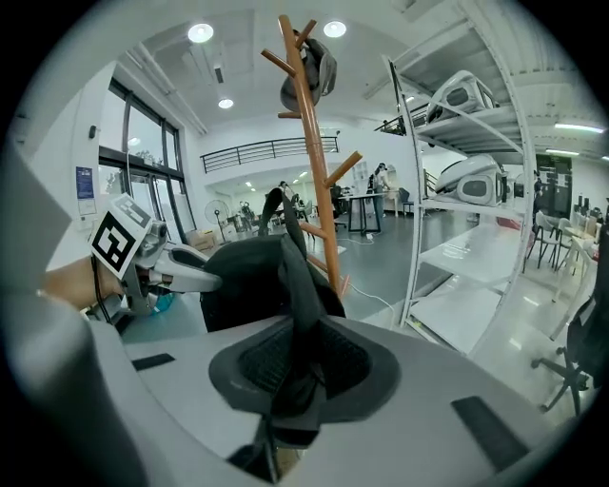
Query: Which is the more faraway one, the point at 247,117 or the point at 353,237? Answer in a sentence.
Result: That's the point at 247,117.
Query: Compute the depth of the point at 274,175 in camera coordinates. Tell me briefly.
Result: Somewhere near 17.9 ft.
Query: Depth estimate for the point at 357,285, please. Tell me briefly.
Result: 4.2 ft or so.
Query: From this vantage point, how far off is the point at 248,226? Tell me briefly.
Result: Looks like 17.6 ft.
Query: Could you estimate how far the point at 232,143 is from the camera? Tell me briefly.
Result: Somewhere near 15.4 ft.
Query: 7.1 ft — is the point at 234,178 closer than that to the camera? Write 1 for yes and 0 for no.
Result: 0
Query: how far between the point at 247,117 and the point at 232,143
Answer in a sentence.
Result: That's roughly 4.1 ft.
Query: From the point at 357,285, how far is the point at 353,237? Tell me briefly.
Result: About 5.1 ft.
